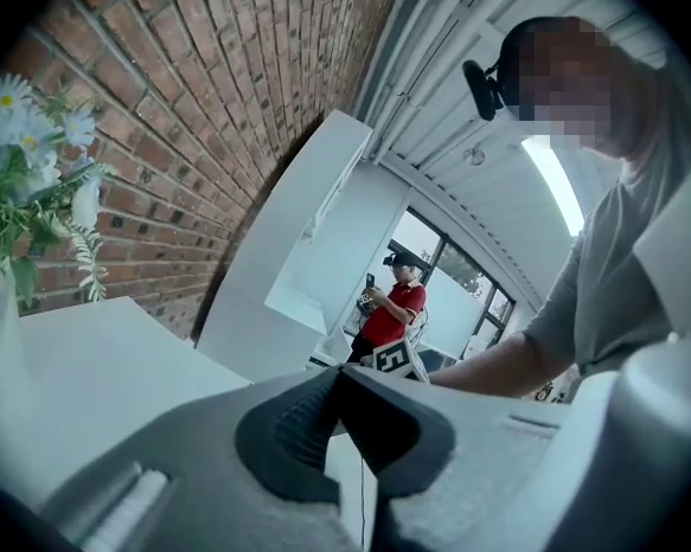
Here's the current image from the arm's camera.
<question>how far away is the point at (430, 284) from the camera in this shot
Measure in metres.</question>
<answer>2.80</answer>
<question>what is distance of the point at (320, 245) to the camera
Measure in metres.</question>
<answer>2.18</answer>
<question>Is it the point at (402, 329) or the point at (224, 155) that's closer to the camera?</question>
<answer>point at (224, 155)</answer>
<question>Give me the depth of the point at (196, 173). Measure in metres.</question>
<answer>0.38</answer>
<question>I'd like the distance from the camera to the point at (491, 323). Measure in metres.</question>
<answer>3.18</answer>
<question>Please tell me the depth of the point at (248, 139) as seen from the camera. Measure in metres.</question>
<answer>0.50</answer>
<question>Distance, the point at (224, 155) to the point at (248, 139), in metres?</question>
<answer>0.12</answer>
